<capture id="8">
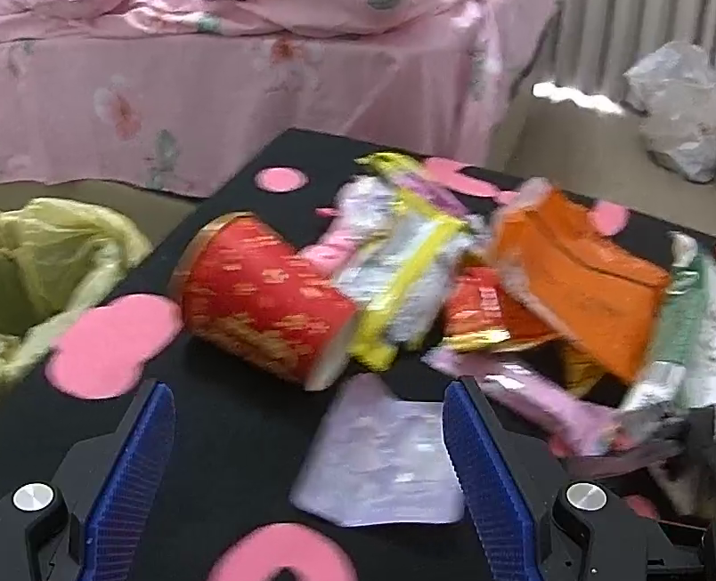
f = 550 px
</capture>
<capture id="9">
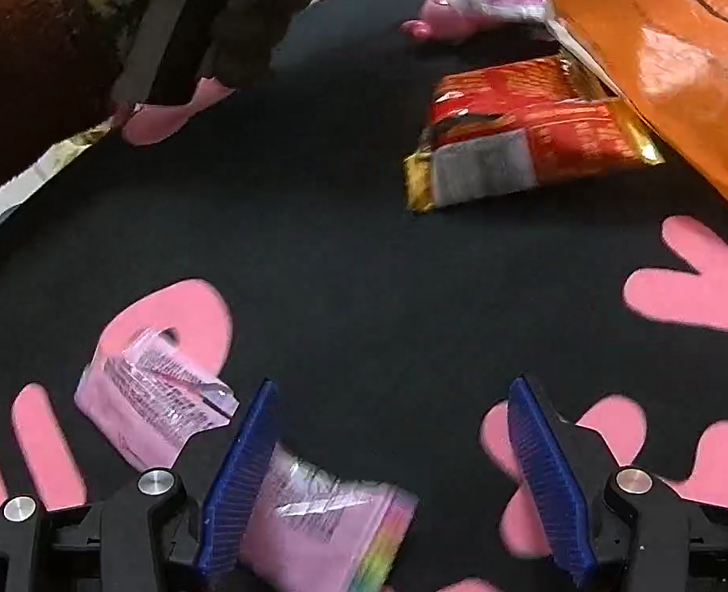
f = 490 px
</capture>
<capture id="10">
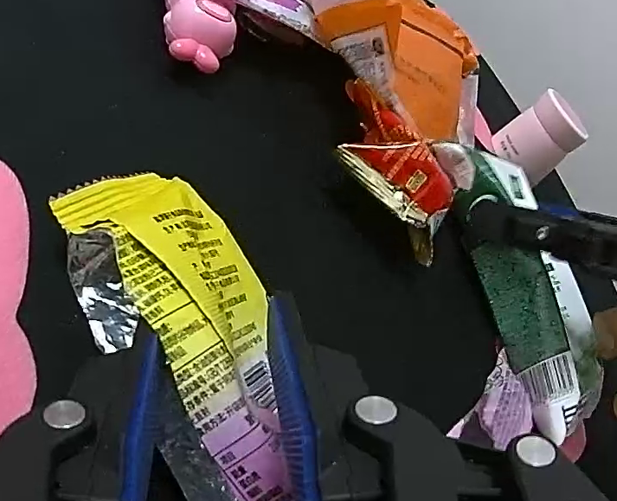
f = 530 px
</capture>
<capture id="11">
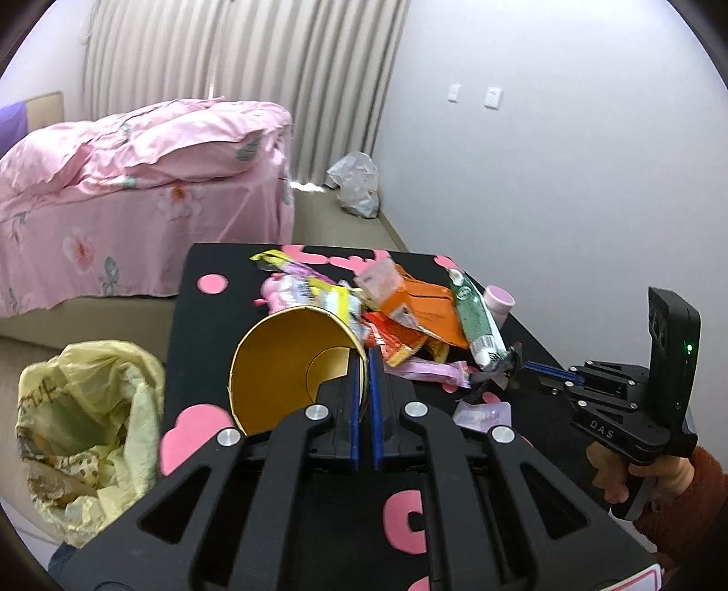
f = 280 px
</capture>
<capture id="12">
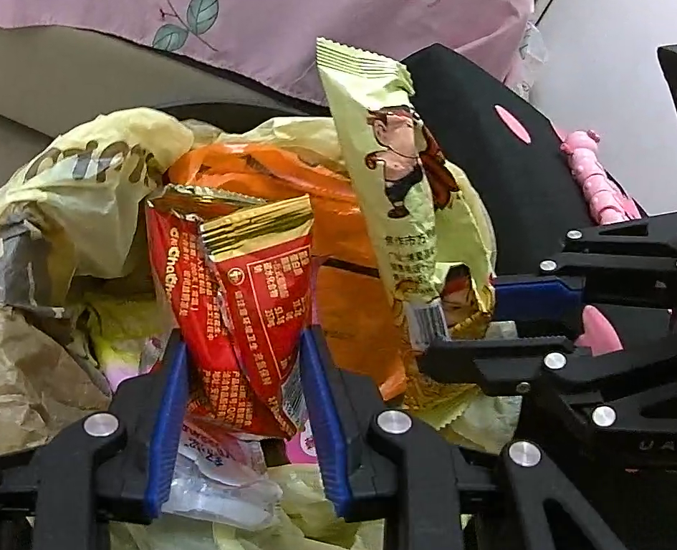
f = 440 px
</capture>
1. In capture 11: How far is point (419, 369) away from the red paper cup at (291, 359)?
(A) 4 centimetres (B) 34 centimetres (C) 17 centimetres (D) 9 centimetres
(C) 17 centimetres
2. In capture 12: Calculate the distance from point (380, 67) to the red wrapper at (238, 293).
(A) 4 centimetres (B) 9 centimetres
(B) 9 centimetres
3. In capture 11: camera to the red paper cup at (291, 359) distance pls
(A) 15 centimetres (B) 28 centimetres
(A) 15 centimetres
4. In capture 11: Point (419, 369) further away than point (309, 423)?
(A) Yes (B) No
(A) Yes
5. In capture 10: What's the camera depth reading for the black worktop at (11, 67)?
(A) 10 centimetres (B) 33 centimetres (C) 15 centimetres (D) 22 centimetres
(C) 15 centimetres
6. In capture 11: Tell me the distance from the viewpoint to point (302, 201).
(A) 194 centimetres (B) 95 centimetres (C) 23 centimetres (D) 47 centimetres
(A) 194 centimetres
